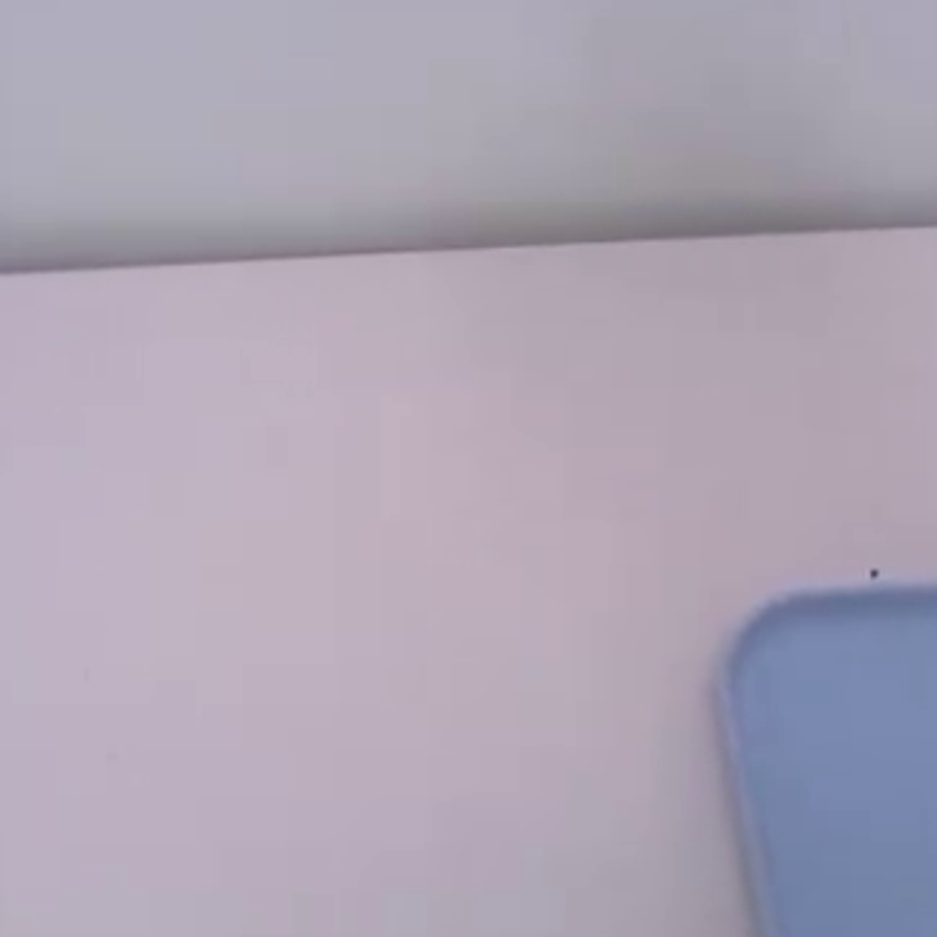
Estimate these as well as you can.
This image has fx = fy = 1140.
1. How far left or right should I steer the arm to line up with the blue tray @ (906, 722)? Use centimeters. Tell me briefly.
Looks like 12.9 centimetres right.
2. How much reach is still needed along the approach axis to get level with the blue tray? Use centimeters. Tell me briefly.
20.1 centimetres in the pointing direction.
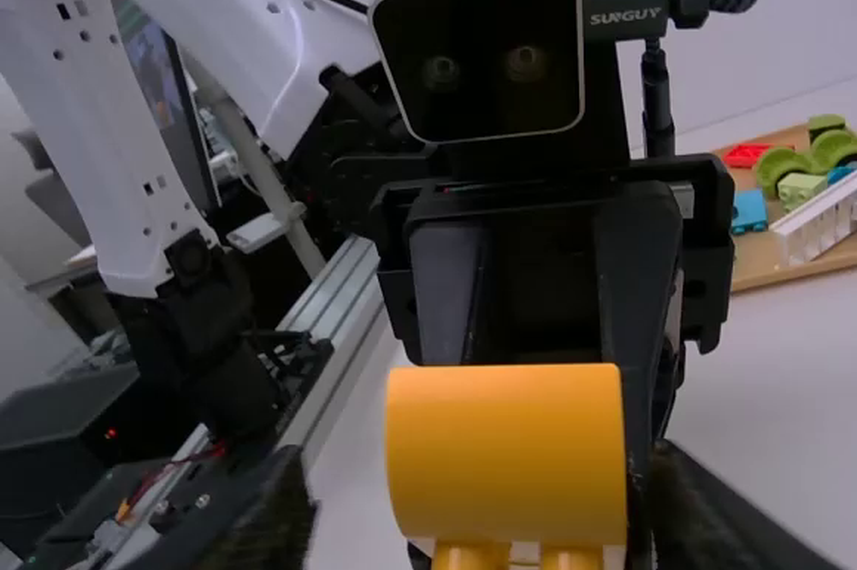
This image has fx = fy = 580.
3. How far left or right should I steer the arm to line up with the wooden tray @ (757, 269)? Use centimeters. Tell me briefly.
Looks like 21.7 centimetres right.
4. How much reach is still needed along the approach axis to get level with the wooden tray? Use centimeters. Tell me briefly.
33.1 centimetres in the pointing direction.
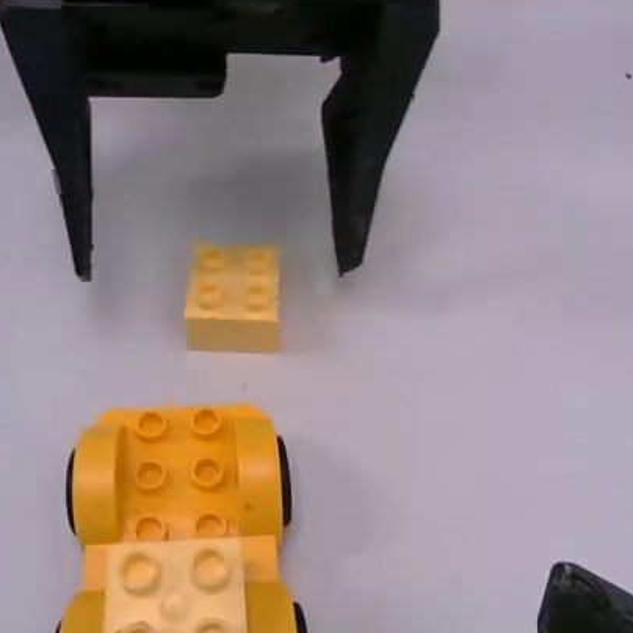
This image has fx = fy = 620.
5. How far left or right should I steer the arm to line up with the pale yellow block @ (231, 307)? Use centimeters. Tell me briefly.
Looks like 0.4 centimetres left.
6. How much reach is still needed along the approach axis to get level with the pale yellow block @ (231, 307)? Use centimeters. Tell me briefly.
12.7 centimetres in the pointing direction.
